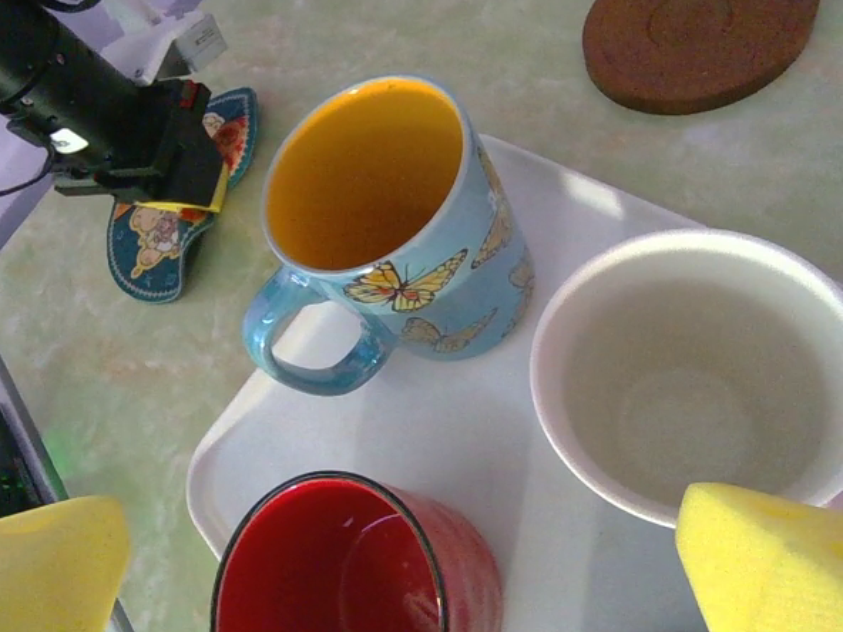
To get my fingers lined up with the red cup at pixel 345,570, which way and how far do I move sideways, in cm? Left by 2.3 centimeters
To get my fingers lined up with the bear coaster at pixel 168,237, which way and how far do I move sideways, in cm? Left by 17.0 centimeters
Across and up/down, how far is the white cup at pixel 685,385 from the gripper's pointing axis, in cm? Right by 12.0 centimeters, then down by 5.6 centimeters
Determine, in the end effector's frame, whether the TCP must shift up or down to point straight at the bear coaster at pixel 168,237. Down
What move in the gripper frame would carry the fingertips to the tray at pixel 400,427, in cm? Right by 0.3 centimeters, then down by 10.5 centimeters, then forward by 16.0 centimeters
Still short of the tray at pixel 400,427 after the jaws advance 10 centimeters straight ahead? Yes
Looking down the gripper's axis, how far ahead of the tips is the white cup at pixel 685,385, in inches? ~4.9 inches
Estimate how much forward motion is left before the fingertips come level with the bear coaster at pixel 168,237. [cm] ~32.9 centimeters
